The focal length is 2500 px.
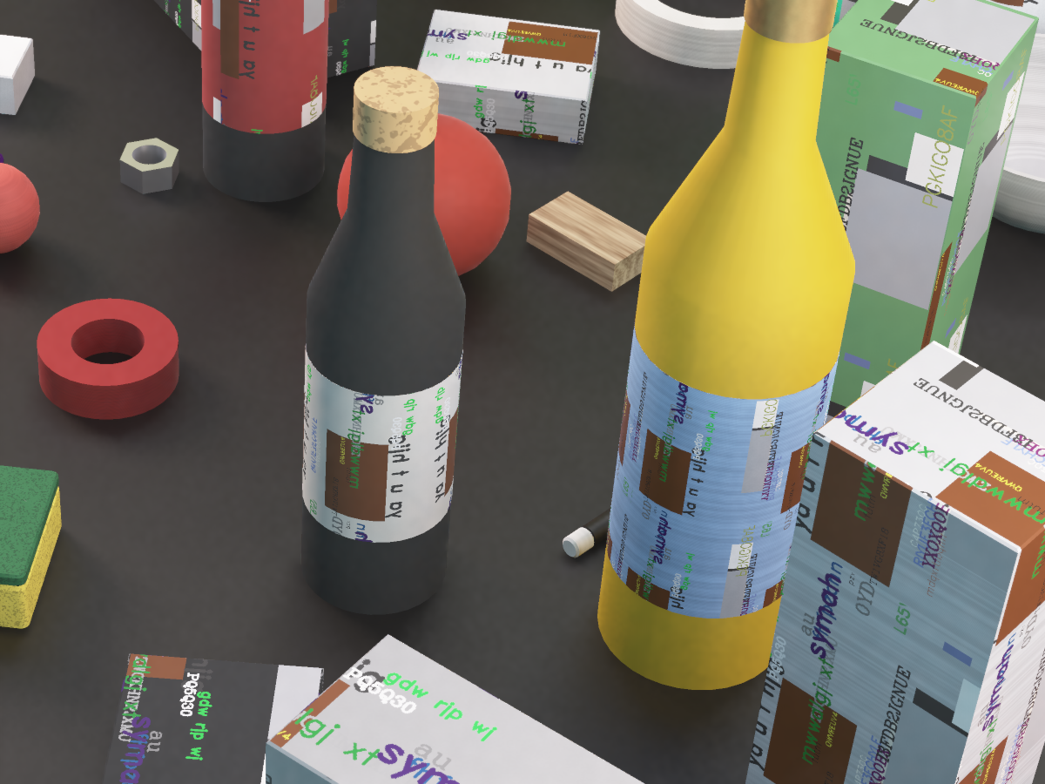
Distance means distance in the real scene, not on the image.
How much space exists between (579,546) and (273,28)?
29.7 cm

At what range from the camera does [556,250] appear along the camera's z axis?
1.197 metres

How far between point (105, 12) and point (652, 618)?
1.791 feet

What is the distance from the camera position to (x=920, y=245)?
103.1cm

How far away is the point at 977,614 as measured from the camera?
30.30 inches

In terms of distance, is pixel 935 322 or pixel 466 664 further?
pixel 935 322

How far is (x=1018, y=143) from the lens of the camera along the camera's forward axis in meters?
1.295

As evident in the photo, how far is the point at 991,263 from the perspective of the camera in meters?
1.223

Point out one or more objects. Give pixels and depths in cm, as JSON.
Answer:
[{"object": "bottle", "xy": [729, 373], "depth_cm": 88.5}, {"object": "box", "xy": [512, 74], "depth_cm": 127.2}]

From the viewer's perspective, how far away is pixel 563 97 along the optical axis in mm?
1260

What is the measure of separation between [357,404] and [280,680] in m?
0.107

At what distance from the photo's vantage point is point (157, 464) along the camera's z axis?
1.066m

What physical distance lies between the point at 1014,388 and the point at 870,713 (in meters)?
0.117

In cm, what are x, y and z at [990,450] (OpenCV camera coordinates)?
(14.6, 1.8, 78.1)

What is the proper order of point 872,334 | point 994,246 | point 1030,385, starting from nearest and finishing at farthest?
point 872,334, point 1030,385, point 994,246

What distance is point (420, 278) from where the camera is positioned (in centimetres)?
91.3

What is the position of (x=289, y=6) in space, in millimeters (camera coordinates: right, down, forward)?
(-107, -178, 1152)
